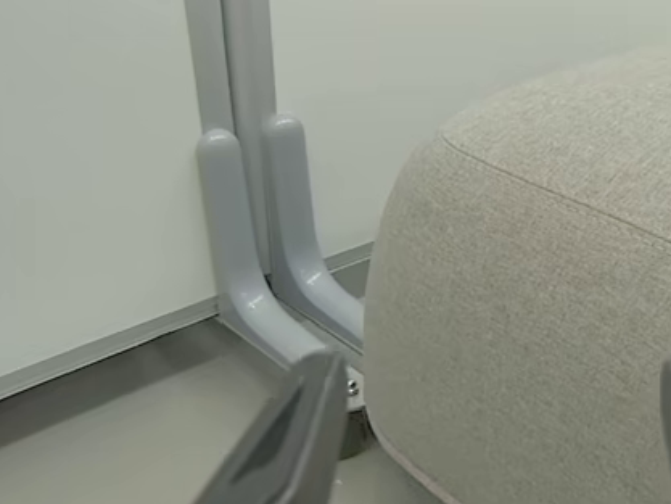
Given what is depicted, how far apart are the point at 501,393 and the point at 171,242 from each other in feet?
1.319

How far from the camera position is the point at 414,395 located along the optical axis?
47.9 cm

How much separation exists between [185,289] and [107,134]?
162 mm

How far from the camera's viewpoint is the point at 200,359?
808 millimetres

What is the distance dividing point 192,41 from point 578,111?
357 millimetres

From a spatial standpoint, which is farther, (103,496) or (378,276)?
(103,496)

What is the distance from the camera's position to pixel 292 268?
78.4cm

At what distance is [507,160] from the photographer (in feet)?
1.377

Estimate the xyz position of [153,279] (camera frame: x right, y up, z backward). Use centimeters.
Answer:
(-15.5, -2.5, -73.0)

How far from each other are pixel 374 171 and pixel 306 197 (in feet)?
0.312

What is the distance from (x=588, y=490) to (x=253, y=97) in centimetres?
47.7

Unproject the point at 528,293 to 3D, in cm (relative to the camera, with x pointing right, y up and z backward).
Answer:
(9.6, -2.0, -38.3)

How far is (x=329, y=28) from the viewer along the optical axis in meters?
0.744

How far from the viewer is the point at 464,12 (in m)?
0.832

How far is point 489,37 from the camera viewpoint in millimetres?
870

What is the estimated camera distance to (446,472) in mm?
471

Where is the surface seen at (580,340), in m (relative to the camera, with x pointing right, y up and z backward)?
(0.115, -0.041, -0.357)

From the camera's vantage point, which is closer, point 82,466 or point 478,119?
point 478,119

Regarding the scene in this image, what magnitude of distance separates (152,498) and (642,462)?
43.6 cm

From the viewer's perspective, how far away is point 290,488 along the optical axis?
0.082m
